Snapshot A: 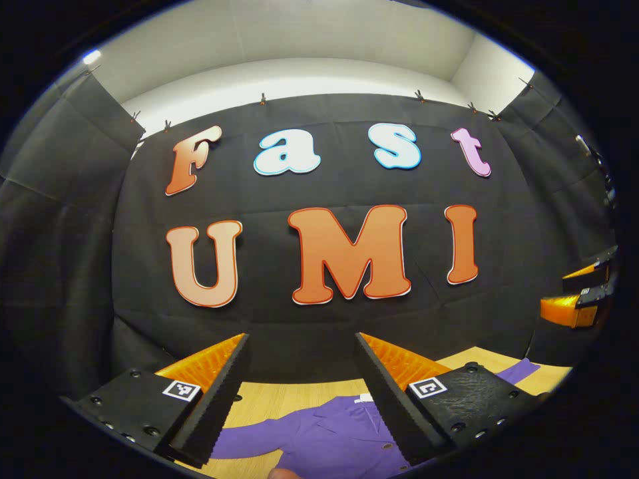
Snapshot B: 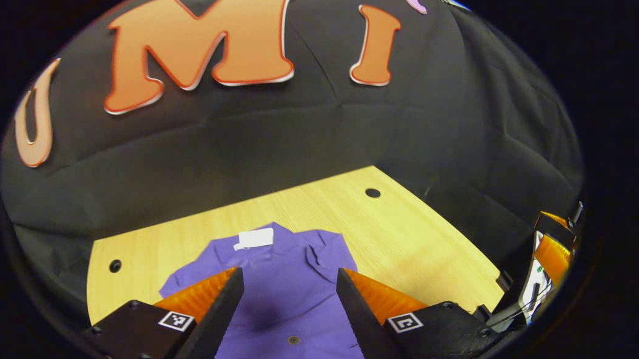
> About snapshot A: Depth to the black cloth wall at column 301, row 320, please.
about 0.644 m
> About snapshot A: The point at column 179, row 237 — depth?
about 0.677 m
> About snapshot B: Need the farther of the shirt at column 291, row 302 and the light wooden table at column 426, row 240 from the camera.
the light wooden table
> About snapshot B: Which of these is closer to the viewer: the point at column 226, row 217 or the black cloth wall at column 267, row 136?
the black cloth wall at column 267, row 136
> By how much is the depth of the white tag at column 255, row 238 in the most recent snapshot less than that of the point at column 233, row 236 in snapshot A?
0.202 m
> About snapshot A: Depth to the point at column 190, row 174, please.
about 0.732 m
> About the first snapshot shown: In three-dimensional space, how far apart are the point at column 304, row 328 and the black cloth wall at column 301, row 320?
about 0.035 m
